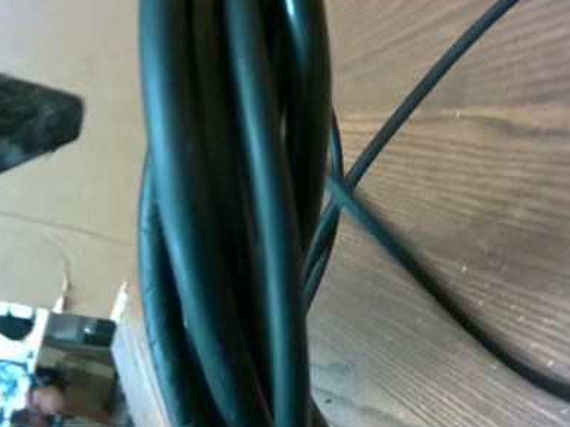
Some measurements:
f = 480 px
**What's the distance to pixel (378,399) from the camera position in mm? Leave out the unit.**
266

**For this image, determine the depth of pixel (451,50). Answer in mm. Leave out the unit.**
286

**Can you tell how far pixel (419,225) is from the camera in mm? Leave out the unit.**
274

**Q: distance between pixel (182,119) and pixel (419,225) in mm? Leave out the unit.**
236

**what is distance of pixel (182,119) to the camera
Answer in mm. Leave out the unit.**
56

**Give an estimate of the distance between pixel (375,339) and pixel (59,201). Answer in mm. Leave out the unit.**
679

